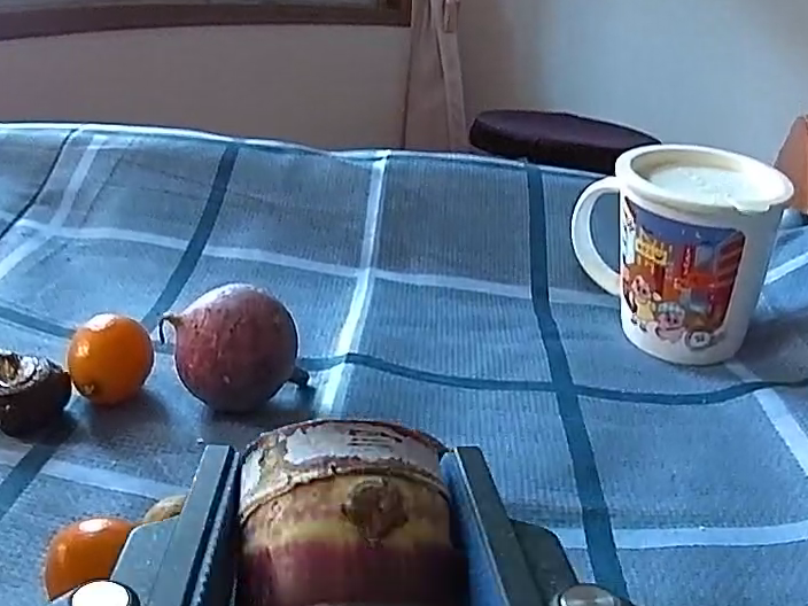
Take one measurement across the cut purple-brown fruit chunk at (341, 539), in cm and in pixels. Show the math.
Actual size ~ 3.0 cm
Edge pixels: (241, 536), (458, 543)
Apparent size = sqrt((458 - 241)**2 + (543 - 536)**2) = 217 px
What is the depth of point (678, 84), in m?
2.140
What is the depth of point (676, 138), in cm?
219.9
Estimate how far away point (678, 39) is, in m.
2.091
